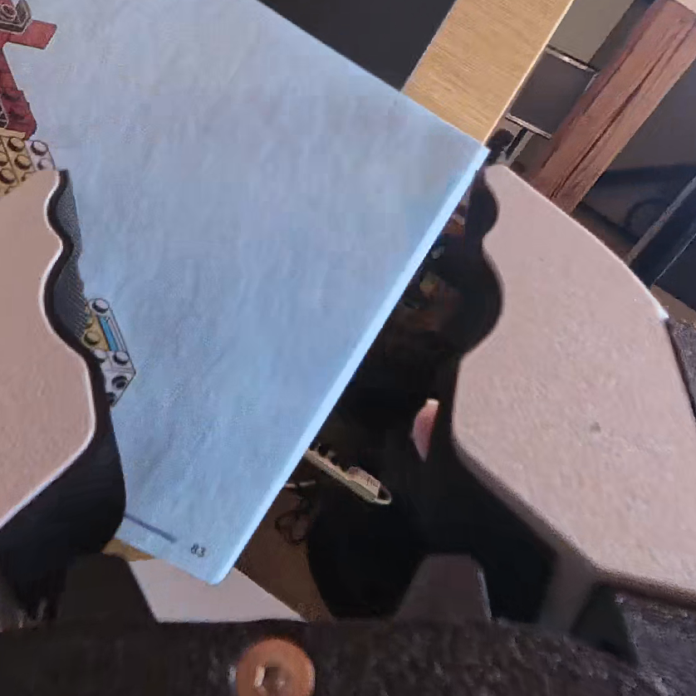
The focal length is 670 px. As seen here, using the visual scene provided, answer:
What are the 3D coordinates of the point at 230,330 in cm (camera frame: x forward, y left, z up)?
(16.1, 2.9, 0.6)

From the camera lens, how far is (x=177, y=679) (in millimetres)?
54

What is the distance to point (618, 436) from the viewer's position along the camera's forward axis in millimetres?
80

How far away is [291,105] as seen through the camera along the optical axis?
5.98 inches

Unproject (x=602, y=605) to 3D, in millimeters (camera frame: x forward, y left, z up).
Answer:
(69, -22, -21)

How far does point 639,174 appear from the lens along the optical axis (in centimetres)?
367.4

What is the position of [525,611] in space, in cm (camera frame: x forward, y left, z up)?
(7.8, -1.7, -2.5)

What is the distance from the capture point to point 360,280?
0.164 meters

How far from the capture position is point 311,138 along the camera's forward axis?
15.5cm

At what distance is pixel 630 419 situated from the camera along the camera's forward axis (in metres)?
0.081

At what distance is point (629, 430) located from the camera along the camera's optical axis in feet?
0.263

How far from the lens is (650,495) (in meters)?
0.075
